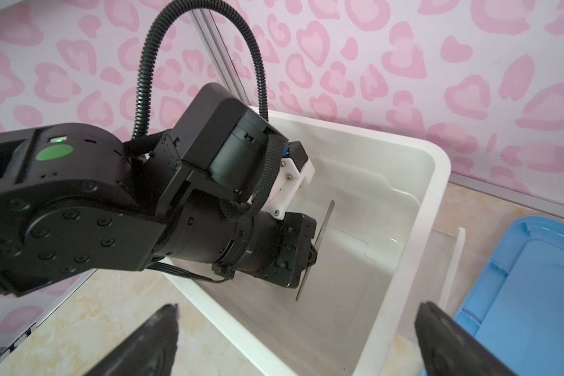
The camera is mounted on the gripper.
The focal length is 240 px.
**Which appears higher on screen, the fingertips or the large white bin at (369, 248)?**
the large white bin at (369, 248)

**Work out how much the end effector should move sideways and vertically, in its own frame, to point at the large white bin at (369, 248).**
right by 4.5 inches, down by 6.7 inches

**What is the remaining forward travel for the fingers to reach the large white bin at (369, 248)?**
8.8 inches

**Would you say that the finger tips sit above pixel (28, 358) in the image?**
yes

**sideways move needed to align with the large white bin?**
right by 4.5 inches

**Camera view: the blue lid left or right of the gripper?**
right

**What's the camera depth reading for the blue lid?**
11.0 inches

